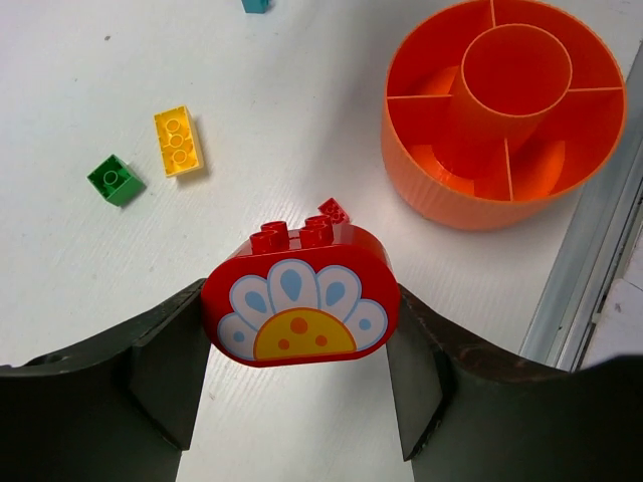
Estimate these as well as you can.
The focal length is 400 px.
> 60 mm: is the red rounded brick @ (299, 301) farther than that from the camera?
Yep.
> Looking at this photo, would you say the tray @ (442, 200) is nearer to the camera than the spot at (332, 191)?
Yep.
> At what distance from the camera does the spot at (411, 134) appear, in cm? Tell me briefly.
From the lens, the spot at (411, 134) is about 29.9 cm away.
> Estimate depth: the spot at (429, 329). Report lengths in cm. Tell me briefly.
From where the picture was taken, the spot at (429, 329) is about 9.5 cm away.
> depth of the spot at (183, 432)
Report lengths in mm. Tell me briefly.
Seen from the camera, the spot at (183, 432) lies at a depth of 112 mm.
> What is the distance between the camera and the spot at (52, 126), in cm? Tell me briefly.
The spot at (52, 126) has a depth from the camera of 39.2 cm.
